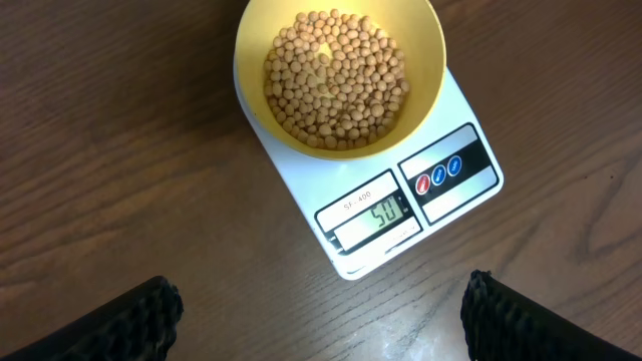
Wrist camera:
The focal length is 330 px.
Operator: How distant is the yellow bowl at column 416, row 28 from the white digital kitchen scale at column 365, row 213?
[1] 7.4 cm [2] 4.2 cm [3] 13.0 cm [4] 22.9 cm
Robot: [3]
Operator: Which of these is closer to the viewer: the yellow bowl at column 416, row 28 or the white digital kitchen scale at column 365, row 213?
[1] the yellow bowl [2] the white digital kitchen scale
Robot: [1]
